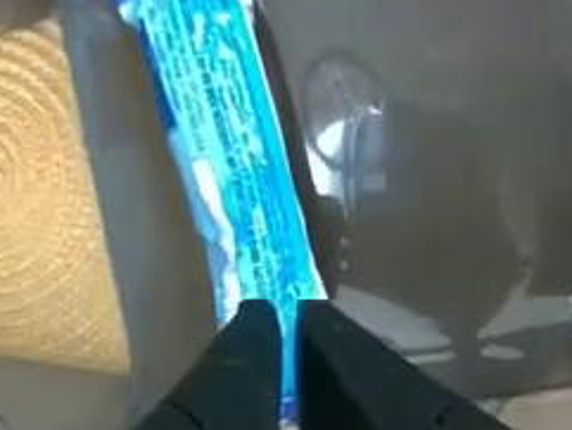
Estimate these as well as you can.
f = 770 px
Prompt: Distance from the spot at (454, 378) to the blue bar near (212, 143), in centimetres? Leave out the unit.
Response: 9.3

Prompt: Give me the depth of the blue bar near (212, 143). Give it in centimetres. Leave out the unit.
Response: 19.7

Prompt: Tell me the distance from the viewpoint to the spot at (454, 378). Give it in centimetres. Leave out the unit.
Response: 21.7

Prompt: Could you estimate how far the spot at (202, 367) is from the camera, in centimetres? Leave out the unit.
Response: 8.2

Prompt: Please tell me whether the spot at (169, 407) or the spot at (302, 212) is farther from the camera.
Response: spot at (302, 212)

